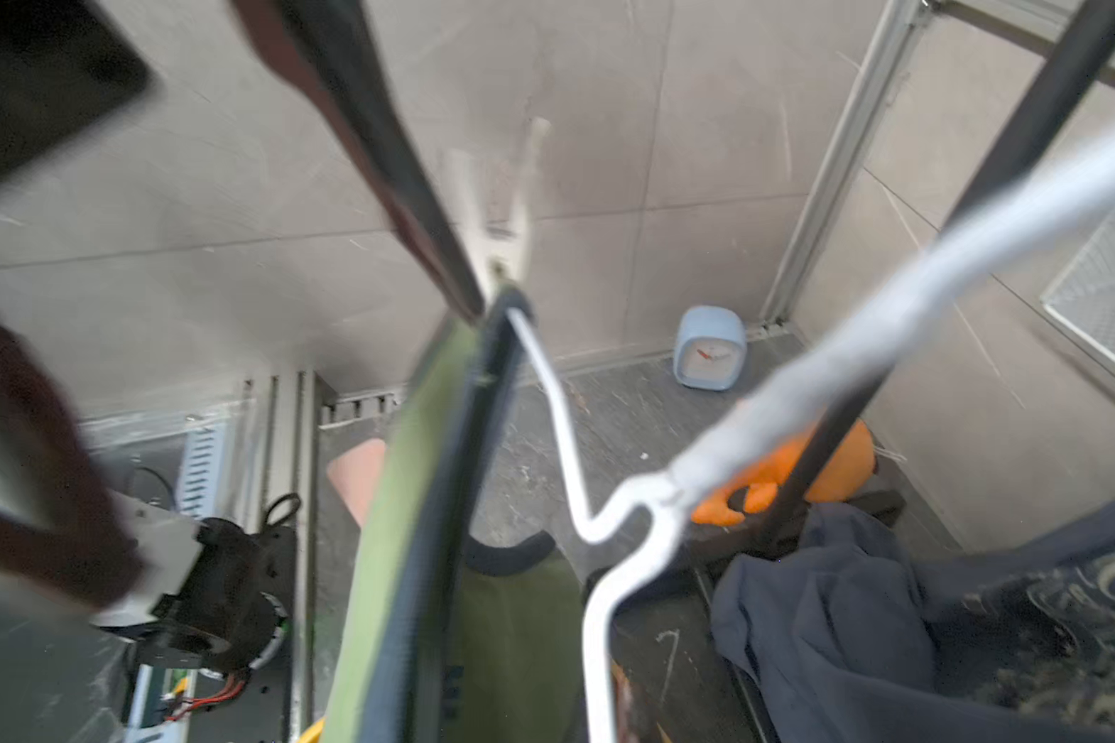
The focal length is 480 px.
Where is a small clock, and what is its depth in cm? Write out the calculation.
Location: (709, 344)
Edges: (676, 342), (745, 354)
Span in the image = √((745 − 676)² + (354 − 342)²) = 70 px
Actual span ≈ 9.1 cm
Distance from the camera = focal length × actual span / span in the image = 480 × 9.1 / 70 = 62.4 cm
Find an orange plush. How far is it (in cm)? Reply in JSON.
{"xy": [851, 466], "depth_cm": 53.3}
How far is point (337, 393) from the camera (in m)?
0.655
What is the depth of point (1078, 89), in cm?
20.2
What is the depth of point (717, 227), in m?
0.670
